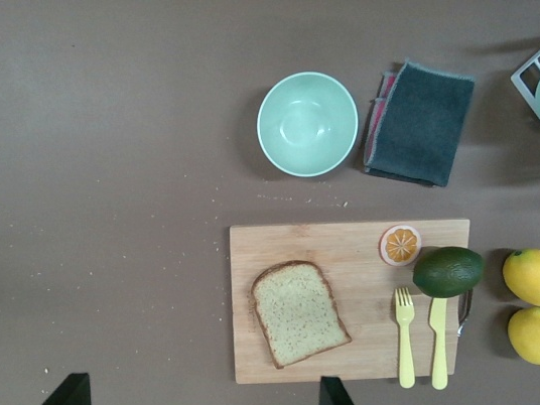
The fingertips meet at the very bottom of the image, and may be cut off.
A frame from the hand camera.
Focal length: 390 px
**wrist cam: the wooden cutting board seen at (345, 249) above or below the jaws' center line, how far
(in cm)**
up: 0.8

**How far forward along the gripper's axis does the wooden cutting board seen at (345, 249) sit relative to the gripper's fingertips, in cm? Leave out the unit.**
37.5

**teleop check: sideways distance from claw to the wooden cutting board seen at (345, 249), in cm?**
right: 16.7

